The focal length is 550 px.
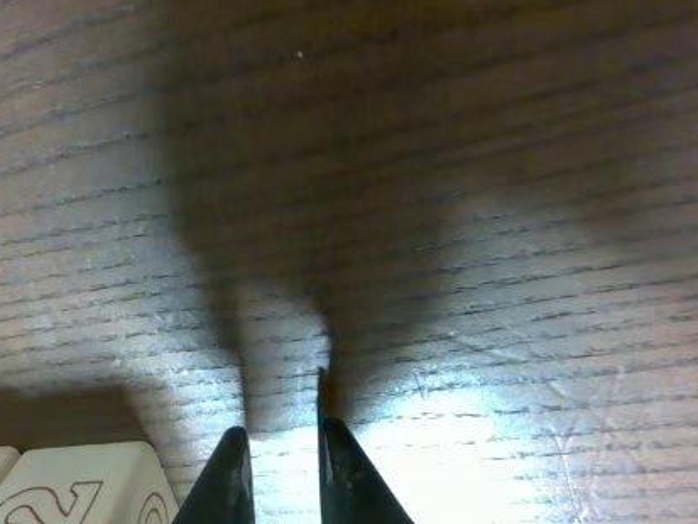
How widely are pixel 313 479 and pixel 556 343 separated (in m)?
0.05

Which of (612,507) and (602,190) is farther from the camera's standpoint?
(612,507)

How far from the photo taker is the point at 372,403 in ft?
0.31

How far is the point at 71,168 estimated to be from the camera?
79mm

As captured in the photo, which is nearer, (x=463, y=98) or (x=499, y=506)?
(x=463, y=98)

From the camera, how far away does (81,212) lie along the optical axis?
82 millimetres

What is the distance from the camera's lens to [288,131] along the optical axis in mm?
76

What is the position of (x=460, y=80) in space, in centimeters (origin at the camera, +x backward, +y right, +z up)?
(-7.4, 1.4, 2.3)

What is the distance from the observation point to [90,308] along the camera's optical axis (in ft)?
0.29

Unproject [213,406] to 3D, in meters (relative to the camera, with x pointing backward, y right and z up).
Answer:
(-0.097, -0.025, -0.026)

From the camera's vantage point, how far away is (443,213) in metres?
0.08

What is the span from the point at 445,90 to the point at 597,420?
0.197 feet

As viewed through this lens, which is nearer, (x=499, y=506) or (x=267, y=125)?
(x=267, y=125)

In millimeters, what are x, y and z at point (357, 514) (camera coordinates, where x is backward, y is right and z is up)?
(-64, 1, -30)

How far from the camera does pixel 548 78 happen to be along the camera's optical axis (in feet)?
0.24

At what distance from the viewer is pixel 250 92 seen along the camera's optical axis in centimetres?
7.4

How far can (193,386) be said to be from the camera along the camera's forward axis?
0.10 metres

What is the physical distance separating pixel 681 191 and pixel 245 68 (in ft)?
0.20

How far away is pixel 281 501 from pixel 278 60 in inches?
3.22

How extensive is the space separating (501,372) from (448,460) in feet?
0.07
